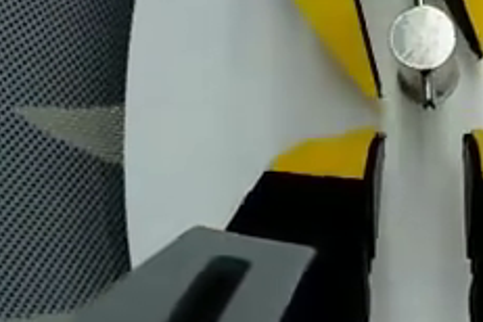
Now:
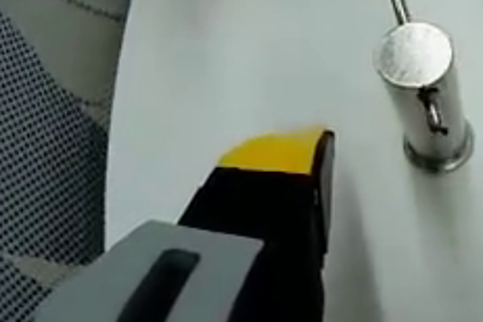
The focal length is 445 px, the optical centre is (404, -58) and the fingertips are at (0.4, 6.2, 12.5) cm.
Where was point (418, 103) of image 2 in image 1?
[417, 72]
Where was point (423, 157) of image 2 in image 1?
[412, 91]
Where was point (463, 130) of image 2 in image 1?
[451, 74]
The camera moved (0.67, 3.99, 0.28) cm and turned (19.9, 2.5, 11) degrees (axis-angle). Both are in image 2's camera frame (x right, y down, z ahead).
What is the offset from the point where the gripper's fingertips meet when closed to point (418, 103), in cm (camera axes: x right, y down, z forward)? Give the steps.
In image 1: (417, 72)
Lens distortion: small
With the camera's turn undone = (417, 72) rotated by (-19.9, -2.5, -11) degrees = (444, 262)
Shift in y = 262 - 103 = 159 px
Pixels from centre = 262 - (-58) = 320 px
Depth = (focal length * move down - pixels from centre * move ahead) / shift = (445 * 3.99 - 320 * 0.28) / 159 = (1775.55 - 89.6) / 159 = 1685.95 / 159 = 10.6 cm
Right of the camera: about 0.4 cm
Down from the camera: about 4.0 cm
Offset = (right, down, depth) - fingertips = (0.4, 4.0, 10.6) - (0.4, 6.2, 12.5) = (0.0, -2.2, -1.9) cm
Is that point where the fingertips would close? no
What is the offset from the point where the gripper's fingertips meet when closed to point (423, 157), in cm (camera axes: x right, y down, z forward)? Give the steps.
In image 1: (412, 91)
Lens distortion: too large to triangulate
Depth by eye: about 13.9 cm
Right of the camera: about 0.7 cm
Down from the camera: about 7.3 cm
Offset = (right, down, depth) - fingertips = (0.7, 7.3, 13.9) - (0.4, 6.2, 12.5) = (0.3, 1.1, 1.4) cm
Is that point where the fingertips would close? maybe
